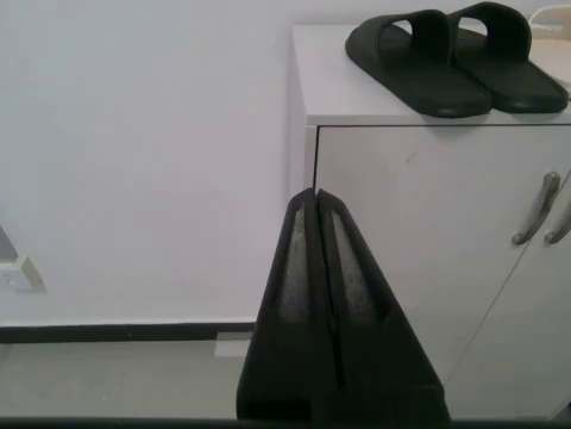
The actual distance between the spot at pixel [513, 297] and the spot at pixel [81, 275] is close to 69 cm.
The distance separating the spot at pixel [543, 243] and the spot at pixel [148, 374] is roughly 74 cm.
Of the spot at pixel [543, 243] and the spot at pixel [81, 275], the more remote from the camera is the spot at pixel [81, 275].
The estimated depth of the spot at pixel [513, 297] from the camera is 43 cm.
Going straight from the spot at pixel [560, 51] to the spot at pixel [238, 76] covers 34 cm.
